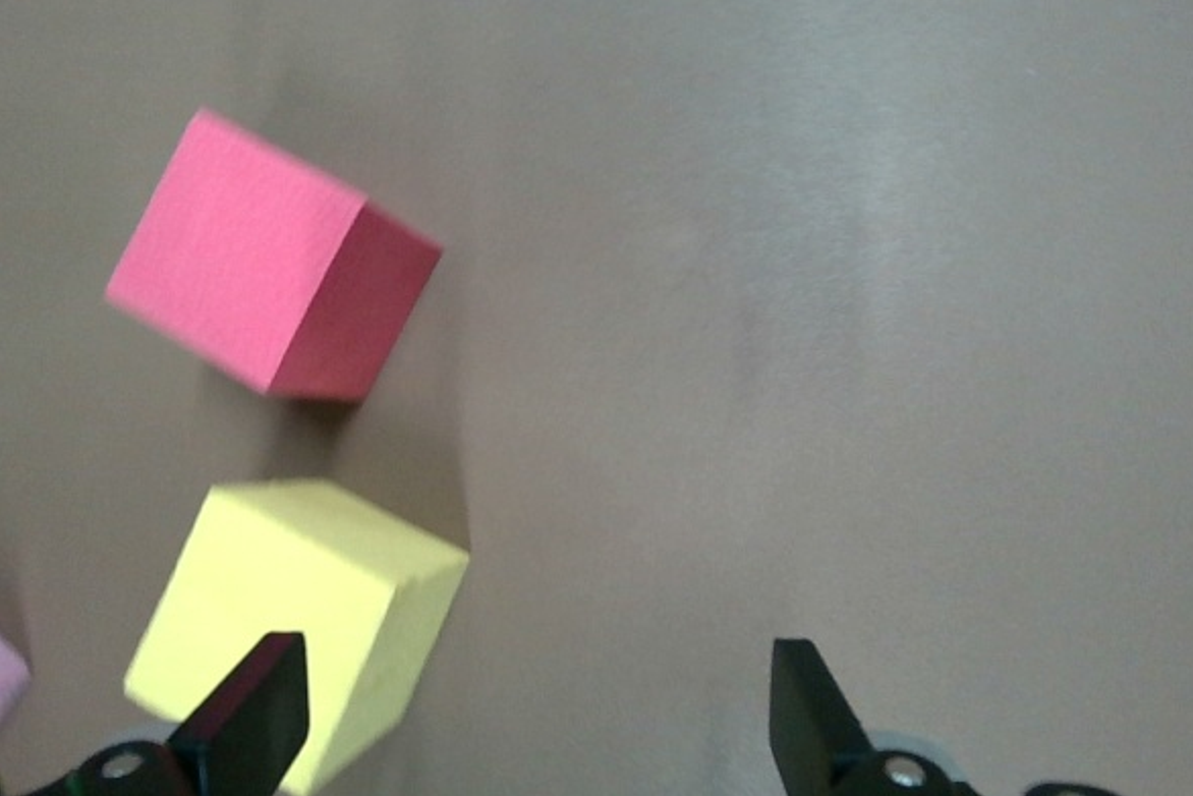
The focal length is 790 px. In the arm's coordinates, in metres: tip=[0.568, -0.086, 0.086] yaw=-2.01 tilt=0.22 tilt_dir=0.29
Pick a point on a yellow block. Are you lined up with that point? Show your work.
Yellow block: at (306, 556)
Going straight down, the gripper lands at: (604, 593)
Gap right in the picture ≈ -0.072 m
Gap up in the picture ≈ 0.019 m
Picture right, in the arm's axes = (cos(yaw), sin(yaw)) = (cos(-2.01), sin(-2.01)) = (-0.425, -0.905)
Picture up, in the arm's axes = (-sin(yaw), cos(yaw)) = (0.905, -0.425)
Move = gap right × picture right + gap up × picture up = -0.072 × (-0.425, -0.905) + 0.019 × (0.905, -0.425) = (0.048, 0.057) m
New position = tip + move = (0.568, -0.086) + (0.048, 0.057) = (0.616, -0.029) m
Length of the move = √(0.048² + 0.057²) = 0.075 m
Lined up (within 0.02 m)? 0.075 ≥ 0.02, so no
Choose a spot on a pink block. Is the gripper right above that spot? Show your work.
Pink block: at (261, 261)
Going straight down, the gripper lands at: (604, 593)
Gap right in the picture ≈ -0.087 m
Gap up in the picture ≈ 0.101 m
Picture right, in the arm's axes = (cos(yaw), sin(yaw)) = (cos(-2.01), sin(-2.01)) = (-0.425, -0.905)
Picture up, in the arm's axes = (-sin(yaw), cos(yaw)) = (0.905, -0.425)
Move = gap right × picture right + gap up × picture up = -0.087 × (-0.425, -0.905) + 0.101 × (0.905, -0.425) = (0.128, 0.036) m
New position = tip + move = (0.568, -0.086) + (0.128, 0.036) = (0.696, -0.050) m
Length of the move = √(0.128² + 0.036²) = 0.133 m
Lined up (within 0.02 m)? 0.133 ≥ 0.02, so no
